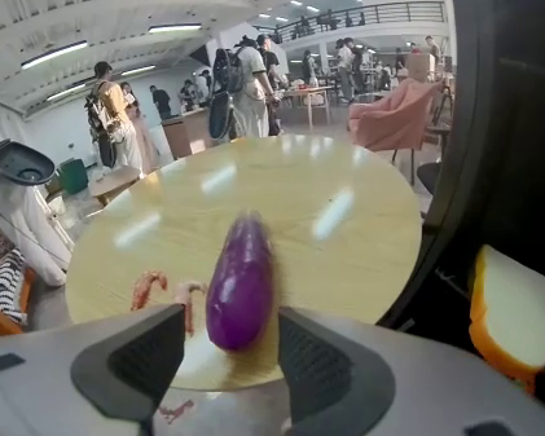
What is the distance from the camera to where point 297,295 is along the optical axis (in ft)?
0.53

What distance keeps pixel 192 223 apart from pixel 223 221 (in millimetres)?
49

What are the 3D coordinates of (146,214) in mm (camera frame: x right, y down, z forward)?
(-223, -6, 303)

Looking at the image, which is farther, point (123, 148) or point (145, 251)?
point (123, 148)

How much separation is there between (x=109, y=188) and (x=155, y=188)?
1.39 meters

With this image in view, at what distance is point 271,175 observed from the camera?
1.139 ft

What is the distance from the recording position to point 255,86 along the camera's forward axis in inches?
63.35

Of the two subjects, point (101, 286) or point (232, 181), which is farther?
point (232, 181)

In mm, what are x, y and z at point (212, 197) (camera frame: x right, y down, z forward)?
(-98, -35, 312)

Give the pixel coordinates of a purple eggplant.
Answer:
(238,277)

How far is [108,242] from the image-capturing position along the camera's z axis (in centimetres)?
25.1

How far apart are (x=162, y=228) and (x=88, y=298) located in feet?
0.47

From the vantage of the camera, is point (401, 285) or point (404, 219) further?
point (404, 219)

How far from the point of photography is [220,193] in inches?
12.59

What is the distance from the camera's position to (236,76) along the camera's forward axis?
1.54 meters

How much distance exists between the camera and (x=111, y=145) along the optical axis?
1.64 metres

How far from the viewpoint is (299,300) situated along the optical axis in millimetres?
158

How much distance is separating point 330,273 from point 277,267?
0.163 ft
